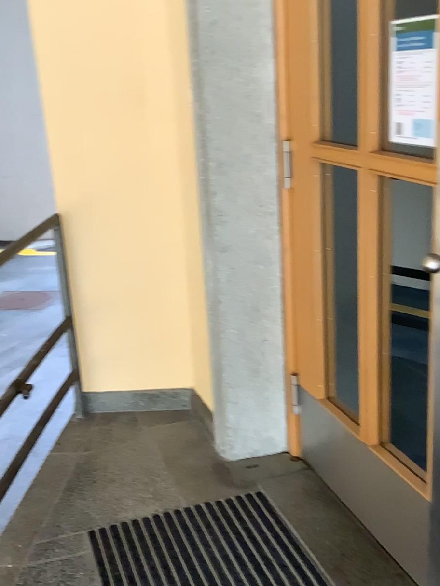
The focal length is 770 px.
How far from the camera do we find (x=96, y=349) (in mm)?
3472

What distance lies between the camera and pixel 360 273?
2215mm

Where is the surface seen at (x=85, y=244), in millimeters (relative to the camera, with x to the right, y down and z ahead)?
(-579, -207, 3299)

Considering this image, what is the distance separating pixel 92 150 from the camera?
10.5 ft

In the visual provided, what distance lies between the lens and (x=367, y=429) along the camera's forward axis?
7.73 ft

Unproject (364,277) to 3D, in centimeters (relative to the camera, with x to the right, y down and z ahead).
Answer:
(41, -4, 221)

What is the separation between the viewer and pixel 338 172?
2.52m

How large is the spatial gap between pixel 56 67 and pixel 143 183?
0.57 metres

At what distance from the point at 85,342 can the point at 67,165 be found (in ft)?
2.63

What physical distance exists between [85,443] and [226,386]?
0.73 meters

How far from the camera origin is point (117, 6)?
303 centimetres

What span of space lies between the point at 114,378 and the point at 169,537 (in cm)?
111

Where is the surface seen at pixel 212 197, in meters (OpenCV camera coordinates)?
(-0.03, -0.34, 2.77)

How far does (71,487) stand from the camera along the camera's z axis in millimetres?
2913

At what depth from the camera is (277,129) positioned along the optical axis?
8.67 feet

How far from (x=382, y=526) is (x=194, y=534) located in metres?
0.61

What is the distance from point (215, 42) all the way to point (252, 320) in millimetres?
977

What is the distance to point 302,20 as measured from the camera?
7.93ft
